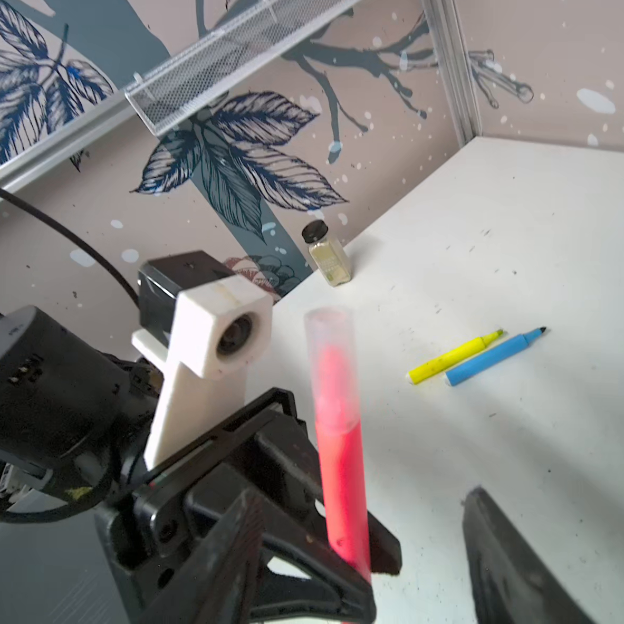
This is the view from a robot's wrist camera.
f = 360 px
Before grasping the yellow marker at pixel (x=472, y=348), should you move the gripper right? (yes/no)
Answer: yes
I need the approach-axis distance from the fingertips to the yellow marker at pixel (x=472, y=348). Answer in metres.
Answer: 0.282 metres
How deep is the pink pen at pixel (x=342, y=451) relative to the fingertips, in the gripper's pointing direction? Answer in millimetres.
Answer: 22 millimetres
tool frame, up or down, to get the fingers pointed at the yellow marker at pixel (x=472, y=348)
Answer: down
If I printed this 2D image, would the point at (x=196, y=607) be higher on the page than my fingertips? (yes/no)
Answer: no
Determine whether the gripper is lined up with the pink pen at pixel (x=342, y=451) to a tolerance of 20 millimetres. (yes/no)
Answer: yes
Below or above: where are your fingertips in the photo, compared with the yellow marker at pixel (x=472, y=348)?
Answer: below
